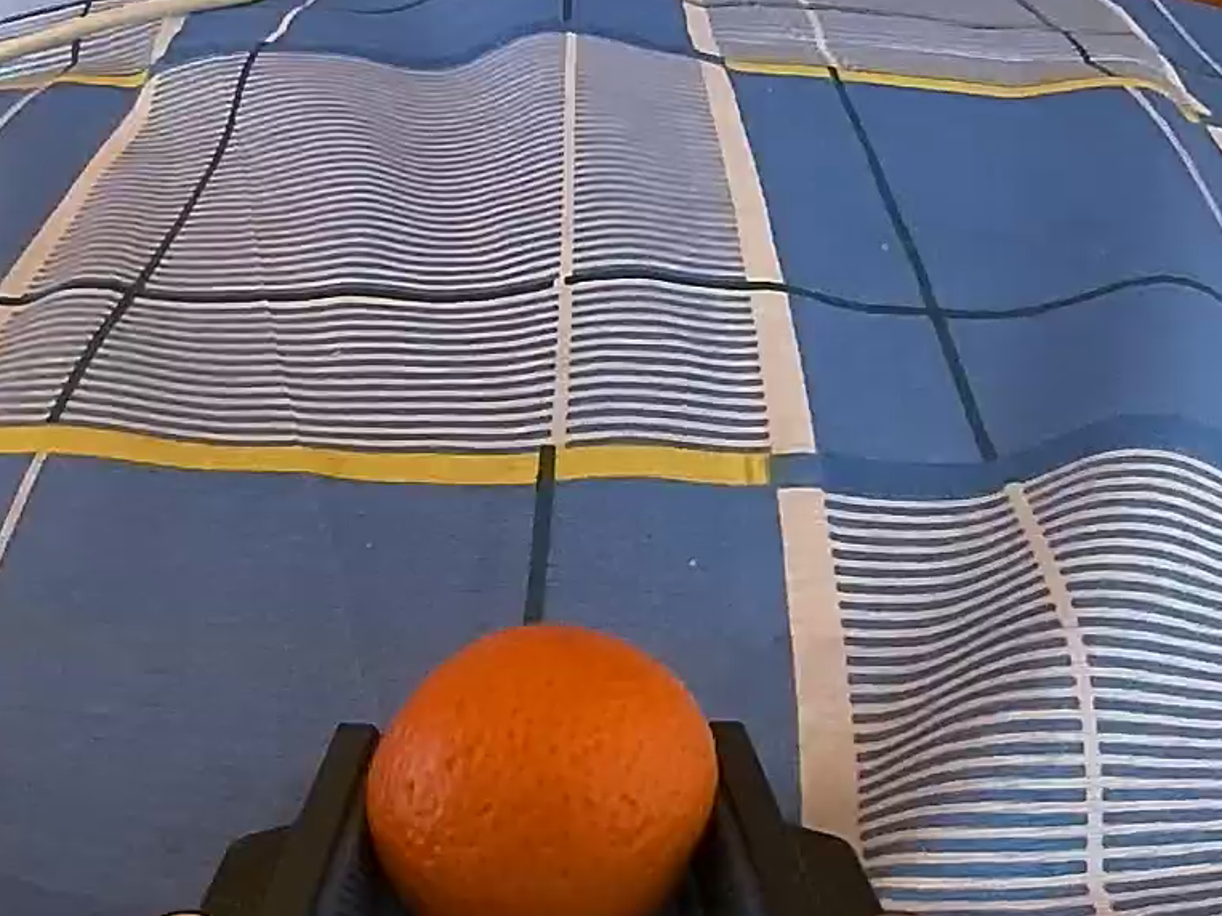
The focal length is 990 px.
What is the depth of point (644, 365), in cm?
17.5
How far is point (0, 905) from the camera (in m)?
0.11
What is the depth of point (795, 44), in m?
0.27
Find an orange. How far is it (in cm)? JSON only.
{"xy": [543, 796], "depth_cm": 9.1}
